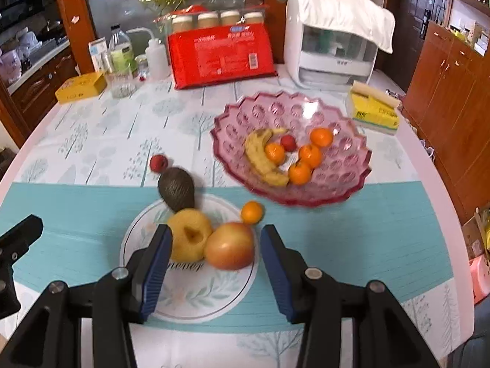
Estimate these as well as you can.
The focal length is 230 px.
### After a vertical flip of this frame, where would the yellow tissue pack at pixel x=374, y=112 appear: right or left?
right

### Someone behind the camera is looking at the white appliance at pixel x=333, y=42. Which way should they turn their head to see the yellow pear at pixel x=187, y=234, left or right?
left

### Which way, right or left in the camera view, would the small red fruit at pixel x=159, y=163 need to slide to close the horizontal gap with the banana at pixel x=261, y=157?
right

